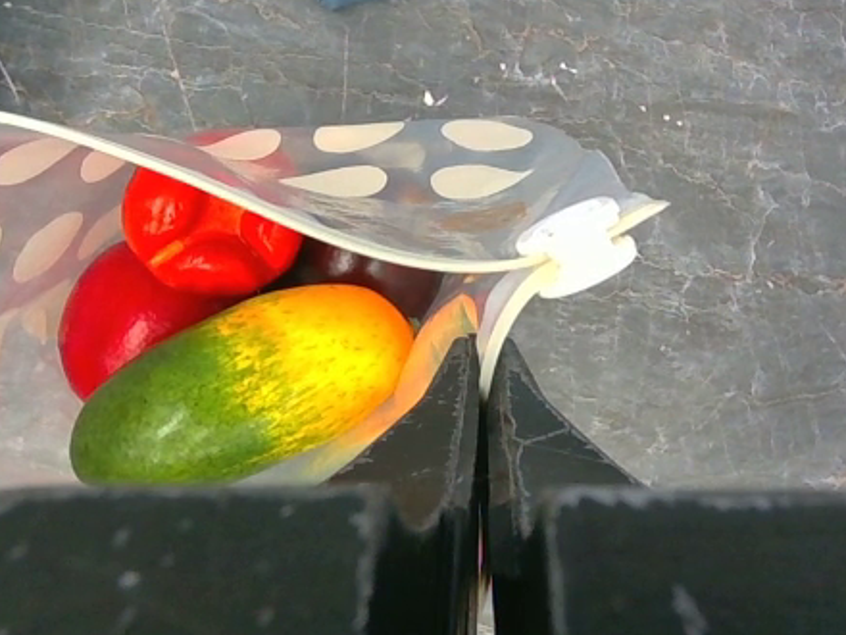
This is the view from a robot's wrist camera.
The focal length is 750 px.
1. If the red pepper at (x=197, y=241) slid straight away from the gripper, which way would it move across this image, left or right?
left
2. From the camera's point of view, which way should the gripper move to get away from the red pepper at (x=197, y=241), left or right?
right
